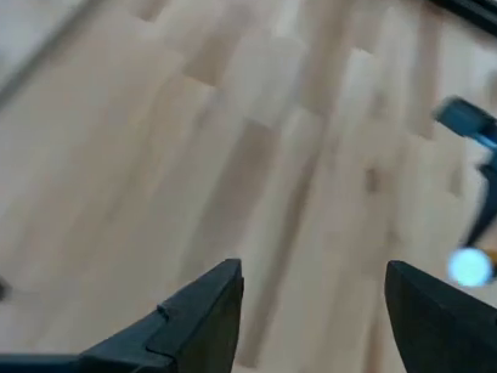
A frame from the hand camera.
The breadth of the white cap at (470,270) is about 2.9 cm.
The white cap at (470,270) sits 27.9 cm from the camera.
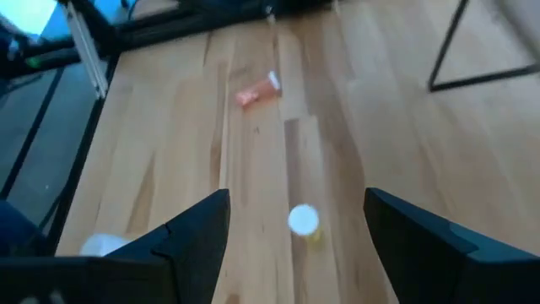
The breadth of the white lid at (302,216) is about 2.6 cm.
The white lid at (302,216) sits 24.2 cm from the camera.
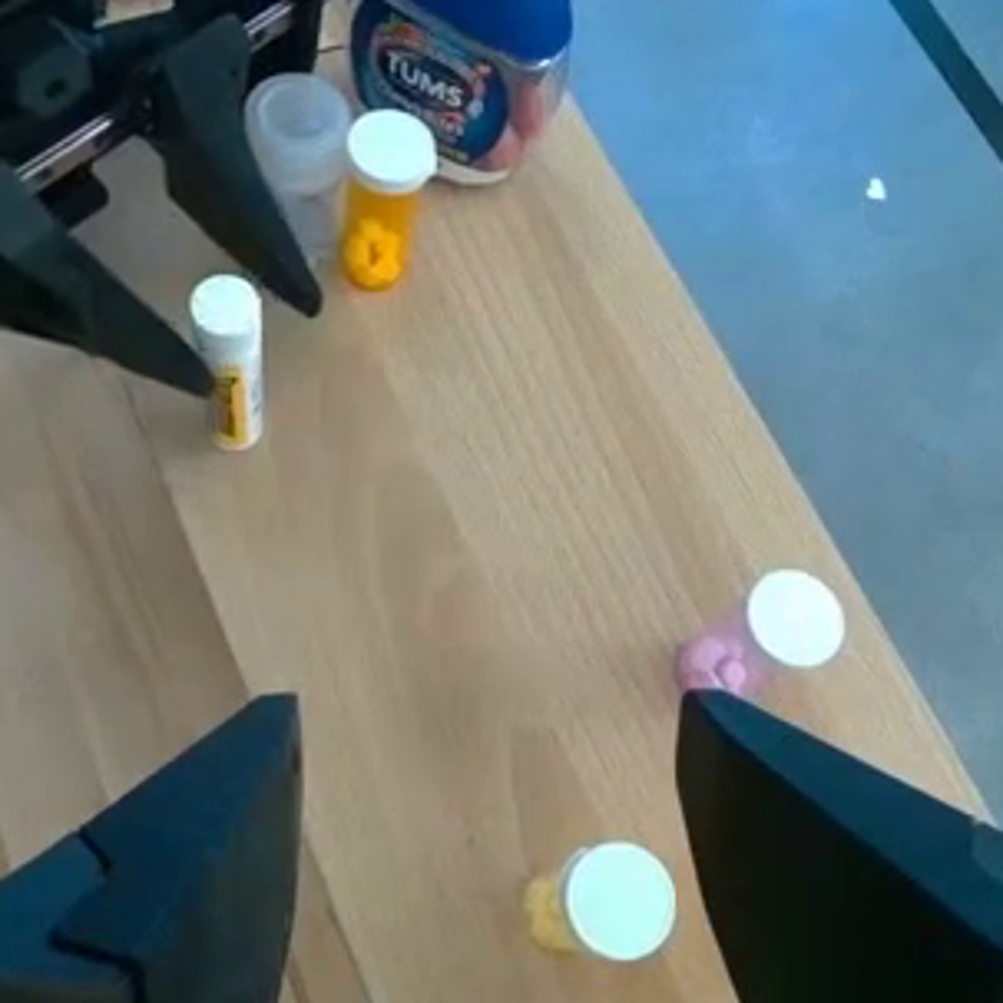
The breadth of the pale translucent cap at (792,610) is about 2.7 cm.
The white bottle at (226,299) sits 28.2 cm from the camera.
